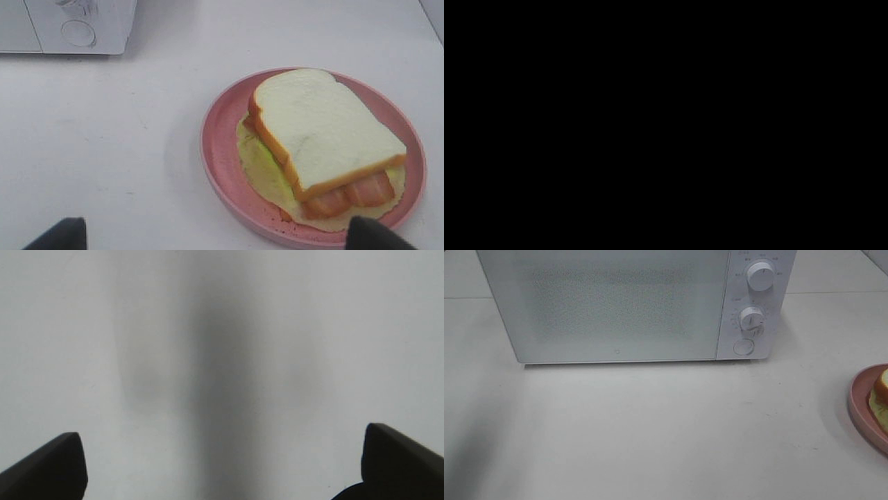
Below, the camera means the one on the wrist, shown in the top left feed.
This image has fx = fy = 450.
### Along the gripper's pointing direction, would the sandwich located at (325, 137) lie beyond a 6 inches advance? (yes/no)
Yes.

### What left-right shift would put the TCP in line with the sandwich located at (325, 137)?
Probably 4.0 inches to the right.

